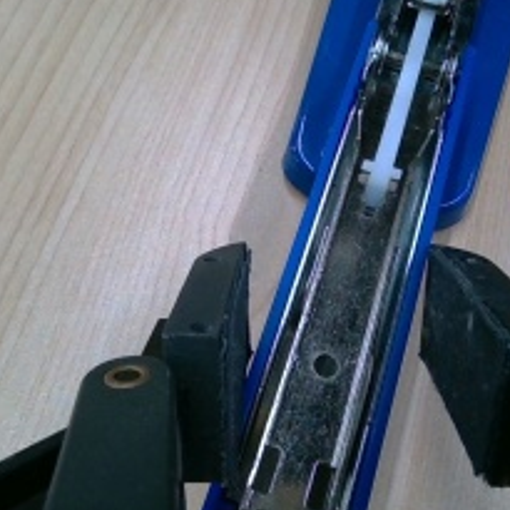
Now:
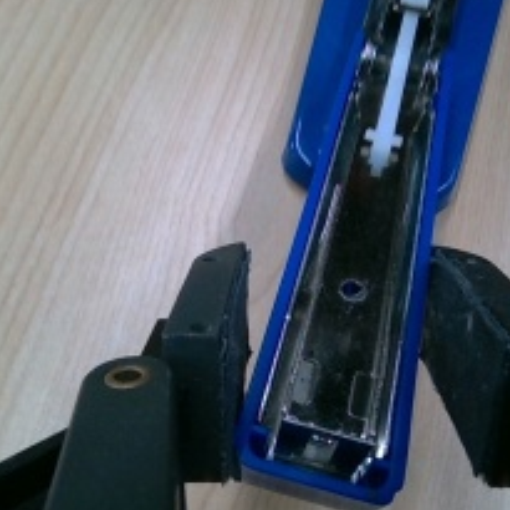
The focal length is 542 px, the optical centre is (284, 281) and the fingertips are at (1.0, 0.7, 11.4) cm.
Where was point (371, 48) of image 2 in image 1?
[384, 43]
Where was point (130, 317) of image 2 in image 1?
[113, 332]
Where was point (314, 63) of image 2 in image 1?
[320, 61]
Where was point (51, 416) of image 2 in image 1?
[22, 440]
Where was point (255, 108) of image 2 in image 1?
[256, 105]
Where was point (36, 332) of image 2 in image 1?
[9, 346]
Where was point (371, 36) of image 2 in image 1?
[385, 28]
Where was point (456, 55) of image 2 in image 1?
[476, 55]
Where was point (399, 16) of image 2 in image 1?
[414, 12]
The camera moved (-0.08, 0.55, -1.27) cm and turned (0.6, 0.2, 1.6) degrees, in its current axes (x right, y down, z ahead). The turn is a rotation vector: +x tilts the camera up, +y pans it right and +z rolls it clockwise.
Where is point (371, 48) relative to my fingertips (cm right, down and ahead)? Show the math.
In image 1: (384, 43)
Lens distortion: small
Without the rotation = (384, 43) rotated by (-0.6, -0.2, -1.6) degrees = (375, 47)
Disparity in x = 375 - 371 = 4 px, too small to triangulate
Estimated depth ~ 12.8 cm
Right of the camera = (x - centre x) * depth / focal length = (371 - 284) * 12.8 / 542 = 2.1 cm
Down from the camera = (y - centre y) * depth / focal length = (48 - 281) * 12.8 / 542 = -5.5 cm
From the fingertips = (right, down, depth) - fingertips = (2.1, -5.5, 12.8) - (1.0, 0.7, 11.4) = (1.1, -6.2, 1.4) cm
Between the fingers? no
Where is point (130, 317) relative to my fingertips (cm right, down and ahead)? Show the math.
In image 1: (113, 332)
Lens distortion: small
Without the rotation = (113, 332) rotated by (-0.6, -0.2, -1.6) degrees = (112, 343)
Disparity in y = 343 - 317 = 26 px
Pixels from centre = 343 - 281 = 62 px
Depth = (focal length * move down - pixels from centre * move ahead) / disparity = (542 * 0.55 - 62 * (-1.27)) / 26 = (298.1 - (-78.74)) / 26 = 376.84 / 26 = 14.5 cm
Right of the camera = (x - centre x) * depth / focal length = (130 - 284) * 14.5 / 542 = -4.1 cm
Down from the camera = (y - centre y) * depth / focal length = (317 - 281) * 14.5 / 542 = 1.0 cm
From the fingertips = (right, down, depth) - fingertips = (-4.1, 1.0, 14.5) - (1.0, 0.7, 11.4) = (-5.1, 0.3, 3.1) cm
Between the fingers? no
